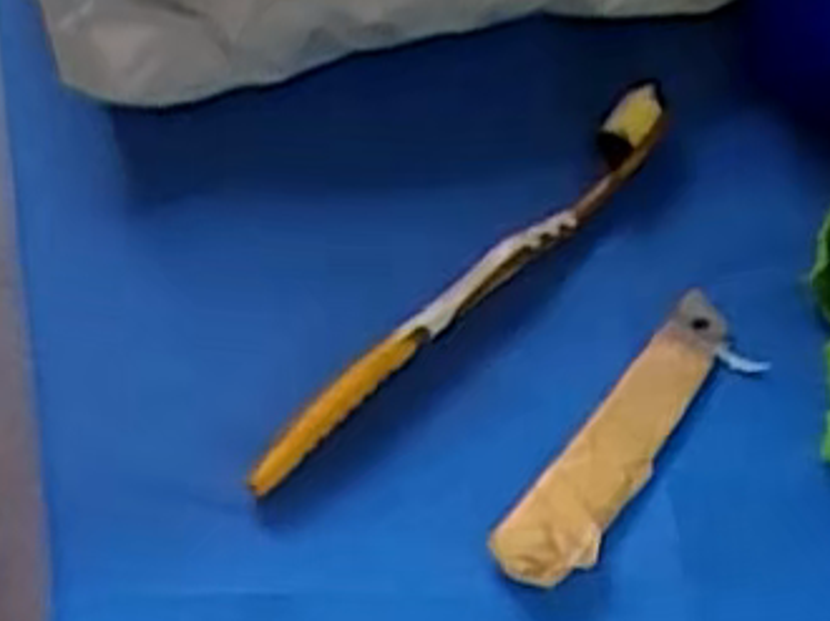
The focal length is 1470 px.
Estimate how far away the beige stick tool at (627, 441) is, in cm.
40.8
